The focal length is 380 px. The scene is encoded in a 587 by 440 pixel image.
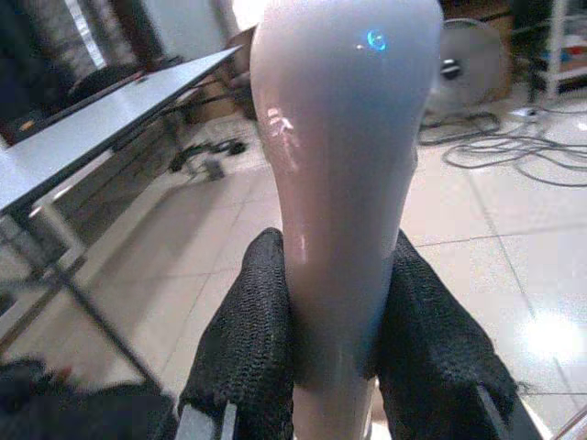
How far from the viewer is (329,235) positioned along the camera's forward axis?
60 millimetres

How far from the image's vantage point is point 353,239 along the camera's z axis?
6.0 cm

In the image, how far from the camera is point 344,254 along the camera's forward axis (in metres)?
0.061

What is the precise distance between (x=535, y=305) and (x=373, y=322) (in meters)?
1.035

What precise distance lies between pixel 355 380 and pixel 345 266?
2.9cm

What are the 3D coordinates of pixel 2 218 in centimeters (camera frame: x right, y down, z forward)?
(-57.2, -0.9, 72.2)

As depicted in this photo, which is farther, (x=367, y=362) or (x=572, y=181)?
(x=572, y=181)

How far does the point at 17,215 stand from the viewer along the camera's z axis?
76.4 cm

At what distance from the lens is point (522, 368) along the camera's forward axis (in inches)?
31.88

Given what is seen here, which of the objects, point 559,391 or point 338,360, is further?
point 559,391

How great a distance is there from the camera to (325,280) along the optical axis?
0.064m

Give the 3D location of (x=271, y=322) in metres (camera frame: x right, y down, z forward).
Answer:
(-0.005, 0.017, 0.064)

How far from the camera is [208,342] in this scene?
0.066 meters

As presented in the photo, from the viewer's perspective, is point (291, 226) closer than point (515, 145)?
Yes

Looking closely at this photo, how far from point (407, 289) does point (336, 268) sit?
0.018m

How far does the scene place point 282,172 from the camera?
60mm

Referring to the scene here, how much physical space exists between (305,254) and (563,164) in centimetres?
159.9
